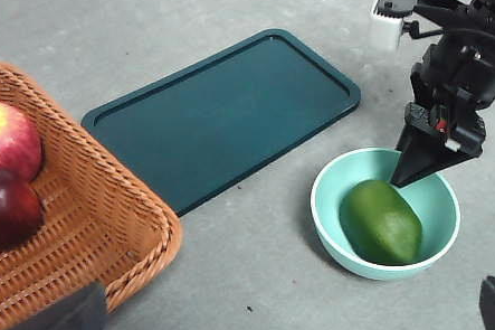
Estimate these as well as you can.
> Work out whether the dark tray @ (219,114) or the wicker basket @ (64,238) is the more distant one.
Farther: the dark tray
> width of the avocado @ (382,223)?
Probably around 54 millimetres.
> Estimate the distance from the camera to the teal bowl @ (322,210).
434 millimetres.
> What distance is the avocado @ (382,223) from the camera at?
Depth: 413 millimetres.
